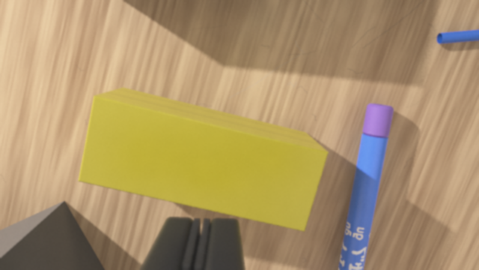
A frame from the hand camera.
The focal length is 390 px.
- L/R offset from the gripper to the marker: 66 millimetres right.
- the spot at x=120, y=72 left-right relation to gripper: Left.
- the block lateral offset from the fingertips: 3 millimetres left.
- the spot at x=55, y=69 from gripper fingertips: 106 millimetres.
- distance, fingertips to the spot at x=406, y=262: 128 millimetres.
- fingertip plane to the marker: 61 millimetres.
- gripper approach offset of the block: 31 millimetres.
